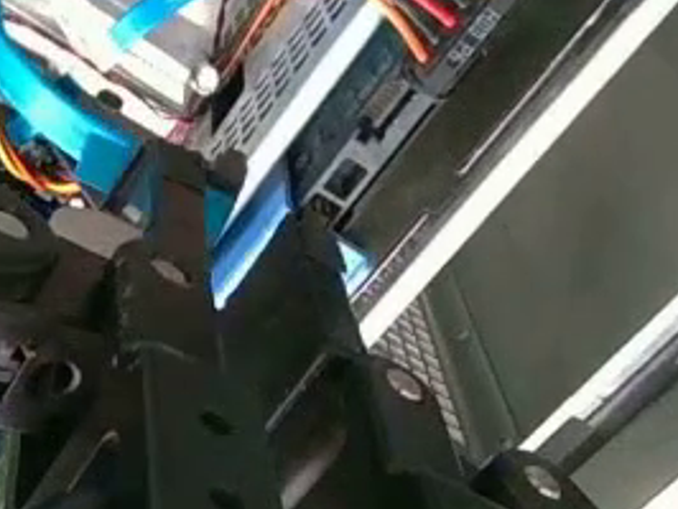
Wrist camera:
**Question:** At what distance from the camera does the spot at pixel <263, 232> appear? Give it in inches.
**Answer:** 7.9 in

**Question:** From this vantage point, how far off is the spot at pixel <567, 342>? Give it in inches.
**Answer:** 10.5 in

**Question:** Can you see whether the spot at pixel <444, 49> or the spot at pixel <531, 235> is farther from the camera?
**Answer:** the spot at pixel <531, 235>

**Question:** what depth is the spot at pixel <562, 479> at
Give it in inches.
**Answer:** 4.9 in

**Question:** Distance of the spot at pixel <503, 44> from camera < 11 in? (yes/no)
**Answer:** yes

